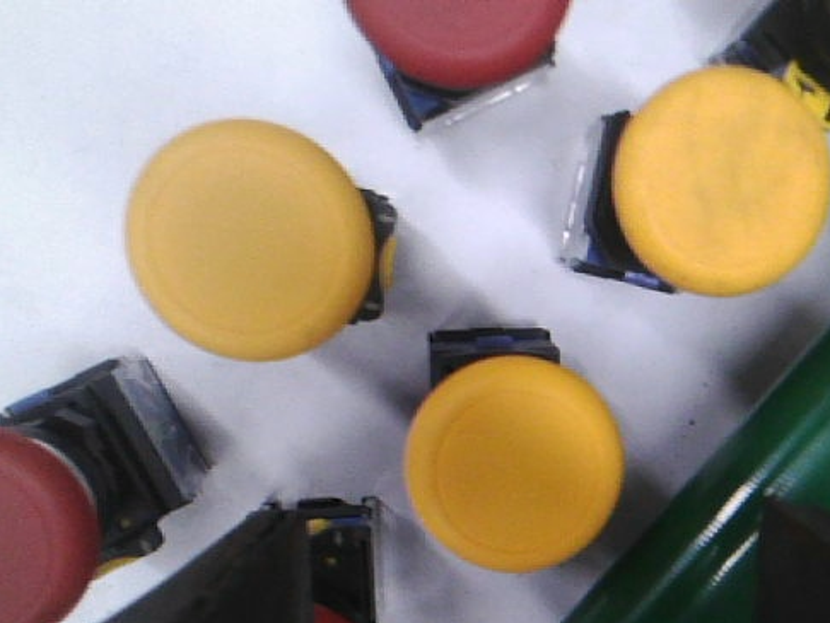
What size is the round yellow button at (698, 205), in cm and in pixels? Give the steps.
Physical size ≈ 3.7 cm
Opposite edges: (643, 261), (800, 104)
Size in pixels = √((800 − 643)² + (261 − 104)²) = 222 px
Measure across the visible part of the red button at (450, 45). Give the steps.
Physical size ≈ 2.8 cm
Opposite edges: (374, 45), (550, 45)
Size in pixels = 550 − 374 = 176 px
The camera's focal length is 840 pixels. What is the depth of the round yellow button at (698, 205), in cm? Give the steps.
Depth = focal length × physical size ÷ size in pixels = 840 × 3.7 ÷ 222 = 14.0 cm
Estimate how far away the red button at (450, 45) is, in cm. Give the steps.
Depth = focal length × physical size ÷ size in pixels = 840 × 2.8 ÷ 176 = 13.4 cm
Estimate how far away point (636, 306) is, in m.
0.22
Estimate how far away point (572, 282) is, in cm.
21.8
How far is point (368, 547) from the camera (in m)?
0.18
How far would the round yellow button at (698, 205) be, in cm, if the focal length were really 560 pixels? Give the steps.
Depth = focal length × physical size ÷ size in pixels = 560 × 3.7 ÷ 222 = 9.3 cm
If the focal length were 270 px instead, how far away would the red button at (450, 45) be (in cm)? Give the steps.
Depth = focal length × physical size ÷ size in pixels = 270 × 2.8 ÷ 176 = 4.3 cm
